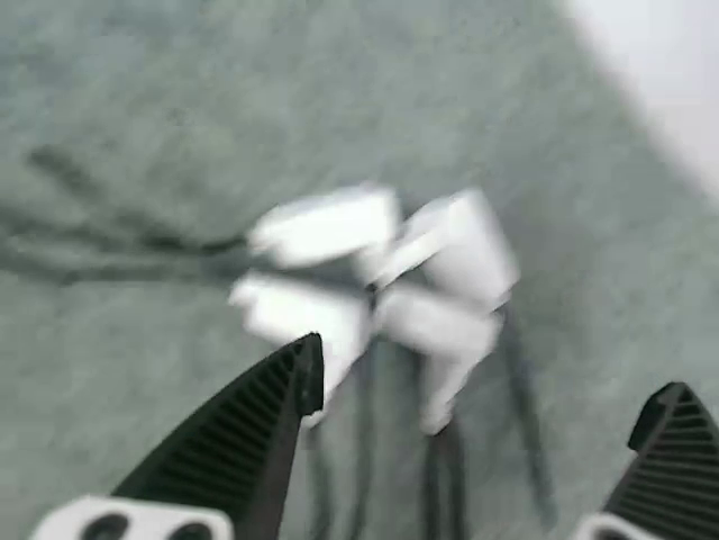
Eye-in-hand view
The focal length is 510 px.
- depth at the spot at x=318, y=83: 23cm.
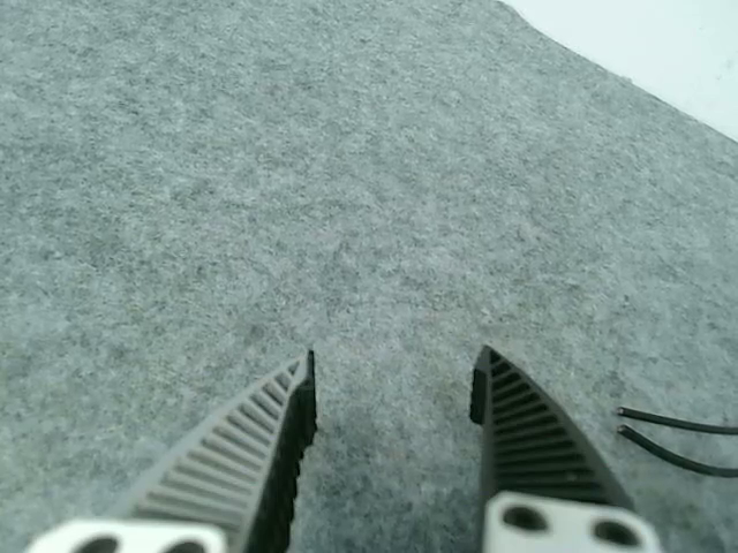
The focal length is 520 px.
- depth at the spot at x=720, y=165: 37cm.
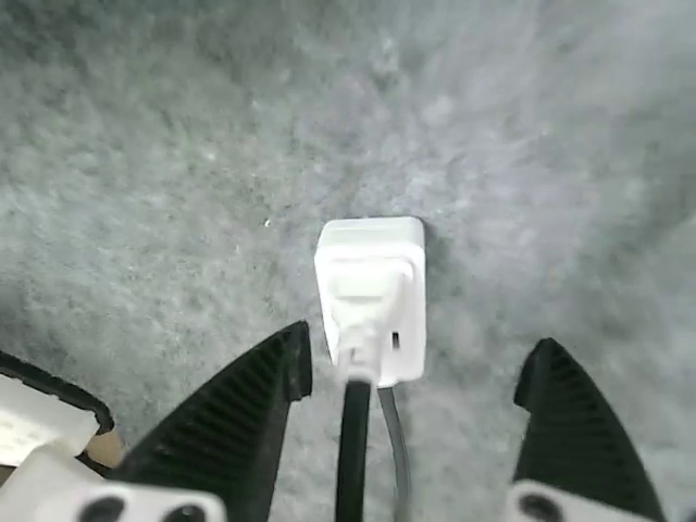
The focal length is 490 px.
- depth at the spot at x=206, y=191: 15cm.
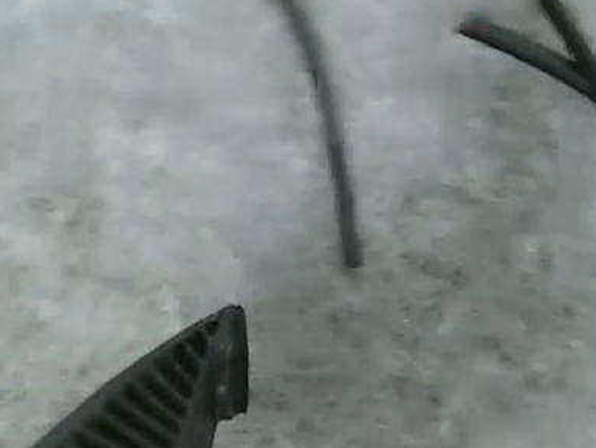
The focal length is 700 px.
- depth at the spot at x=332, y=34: 17cm.
